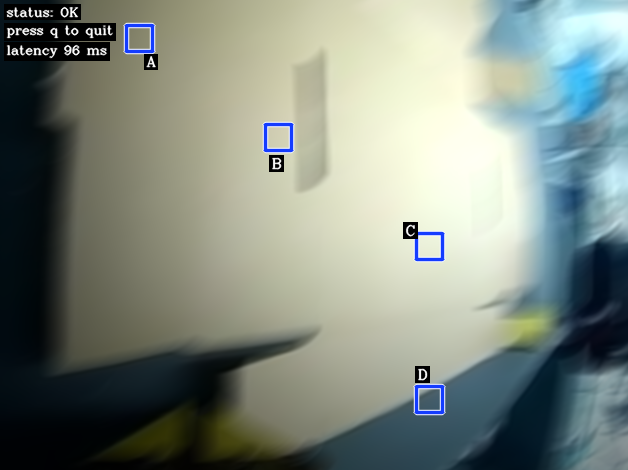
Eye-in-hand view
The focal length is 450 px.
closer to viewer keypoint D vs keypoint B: keypoint B
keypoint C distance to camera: 21.2 cm
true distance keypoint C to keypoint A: 16.3 cm
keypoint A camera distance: 9.1 cm
